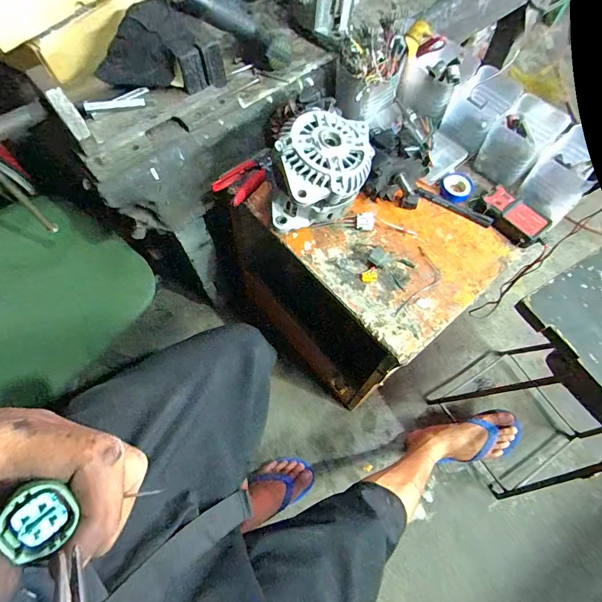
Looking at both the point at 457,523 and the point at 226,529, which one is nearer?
the point at 226,529

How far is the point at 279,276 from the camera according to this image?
91.1 cm

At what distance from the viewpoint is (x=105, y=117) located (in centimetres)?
57.3

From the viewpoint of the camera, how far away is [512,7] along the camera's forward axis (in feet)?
3.155

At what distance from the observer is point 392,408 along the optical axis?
981mm

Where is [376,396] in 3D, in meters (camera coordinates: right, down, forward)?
(0.199, 0.252, 1.013)

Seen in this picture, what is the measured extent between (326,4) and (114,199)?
0.500 m

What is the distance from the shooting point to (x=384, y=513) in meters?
0.596

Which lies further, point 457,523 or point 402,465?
point 457,523

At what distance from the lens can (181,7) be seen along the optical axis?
0.563 m

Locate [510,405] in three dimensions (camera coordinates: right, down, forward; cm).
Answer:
(55.7, 27.8, 101.5)

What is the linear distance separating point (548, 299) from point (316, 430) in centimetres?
61.1

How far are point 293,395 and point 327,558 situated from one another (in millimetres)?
565

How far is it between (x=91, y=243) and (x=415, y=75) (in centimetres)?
71.6

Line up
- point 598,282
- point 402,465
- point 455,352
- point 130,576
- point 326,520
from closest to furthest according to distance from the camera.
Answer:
point 130,576
point 326,520
point 598,282
point 402,465
point 455,352

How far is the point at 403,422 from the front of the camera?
98.2cm

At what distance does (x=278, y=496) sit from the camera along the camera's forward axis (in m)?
0.873

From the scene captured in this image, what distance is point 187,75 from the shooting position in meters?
0.575

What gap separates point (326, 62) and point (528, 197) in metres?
0.434

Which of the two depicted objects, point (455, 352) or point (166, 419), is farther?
point (455, 352)

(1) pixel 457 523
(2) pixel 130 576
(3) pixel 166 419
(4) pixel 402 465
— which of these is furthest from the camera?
(1) pixel 457 523

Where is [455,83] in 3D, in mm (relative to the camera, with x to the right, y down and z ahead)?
(264, -371, 652)

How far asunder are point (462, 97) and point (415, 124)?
0.099m
